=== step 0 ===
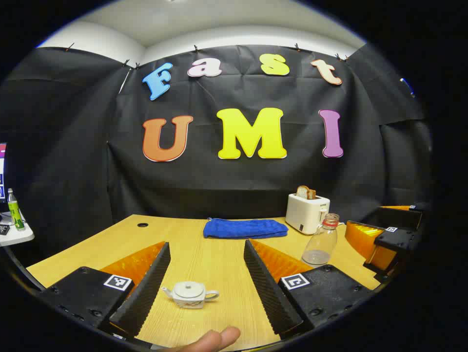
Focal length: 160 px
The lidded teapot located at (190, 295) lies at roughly 14.8 cm from the camera.
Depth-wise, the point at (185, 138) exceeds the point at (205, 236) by 23.1 cm.
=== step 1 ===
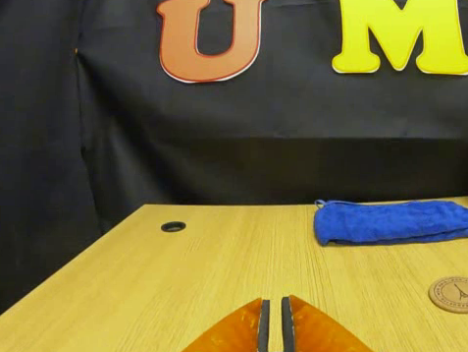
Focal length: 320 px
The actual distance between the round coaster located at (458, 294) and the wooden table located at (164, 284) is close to 41.2 cm.
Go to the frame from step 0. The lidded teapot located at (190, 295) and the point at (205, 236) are 40.6 cm apart.
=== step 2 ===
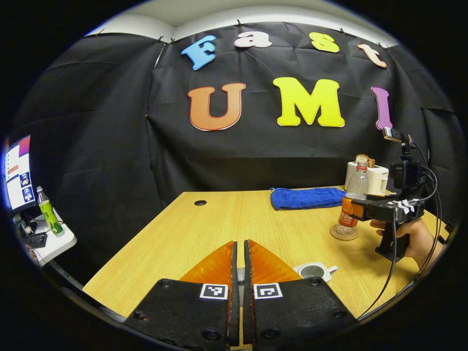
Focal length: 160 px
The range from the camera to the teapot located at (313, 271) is 18.5 cm.
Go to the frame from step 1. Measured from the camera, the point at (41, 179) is 74.4 cm away.
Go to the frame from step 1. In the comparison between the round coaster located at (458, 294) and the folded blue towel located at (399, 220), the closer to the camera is the round coaster.
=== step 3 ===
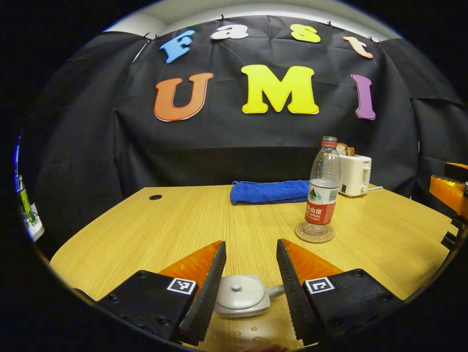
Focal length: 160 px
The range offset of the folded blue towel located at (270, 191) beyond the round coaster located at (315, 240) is 24.1 cm.
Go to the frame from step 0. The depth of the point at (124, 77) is 77.5 cm.
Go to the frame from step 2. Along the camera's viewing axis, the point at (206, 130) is 74.8 cm out.
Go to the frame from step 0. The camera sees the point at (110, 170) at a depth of 74.8 cm.
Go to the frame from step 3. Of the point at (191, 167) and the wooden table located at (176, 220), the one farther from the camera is the point at (191, 167).
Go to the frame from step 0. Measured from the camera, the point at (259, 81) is 75.1 cm away.
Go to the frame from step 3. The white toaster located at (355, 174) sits 41.7 cm from the camera.
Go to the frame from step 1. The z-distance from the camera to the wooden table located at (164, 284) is 42.7 cm.
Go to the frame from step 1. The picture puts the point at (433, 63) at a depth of 56.6 cm.
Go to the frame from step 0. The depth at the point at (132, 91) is 79.3 cm.
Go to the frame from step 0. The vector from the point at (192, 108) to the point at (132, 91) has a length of 55.9 cm.
